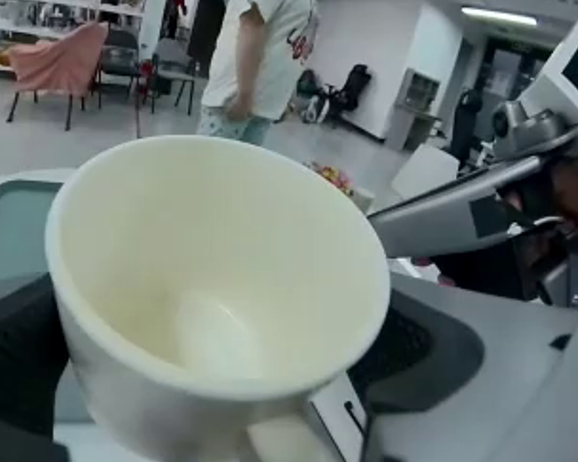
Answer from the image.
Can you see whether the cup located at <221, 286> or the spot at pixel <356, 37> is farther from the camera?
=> The spot at pixel <356, 37>
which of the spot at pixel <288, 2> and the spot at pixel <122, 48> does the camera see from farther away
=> The spot at pixel <122, 48>
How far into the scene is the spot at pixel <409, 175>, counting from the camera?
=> 0.99 m
